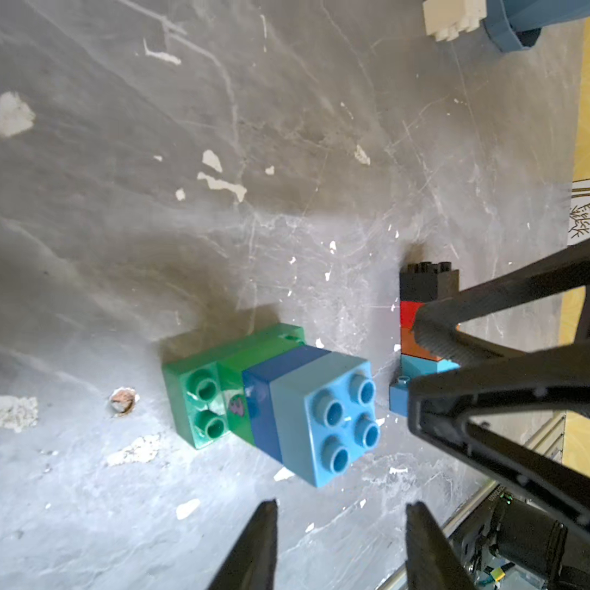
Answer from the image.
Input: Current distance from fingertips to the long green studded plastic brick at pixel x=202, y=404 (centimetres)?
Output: about 7.6 centimeters
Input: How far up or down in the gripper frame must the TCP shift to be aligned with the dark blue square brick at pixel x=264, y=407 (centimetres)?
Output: up 0.2 centimeters
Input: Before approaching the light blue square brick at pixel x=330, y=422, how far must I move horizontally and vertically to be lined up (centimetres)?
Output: left 0.2 centimeters and up 0.6 centimeters
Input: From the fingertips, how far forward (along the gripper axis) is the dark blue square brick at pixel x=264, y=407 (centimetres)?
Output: about 4.1 centimeters
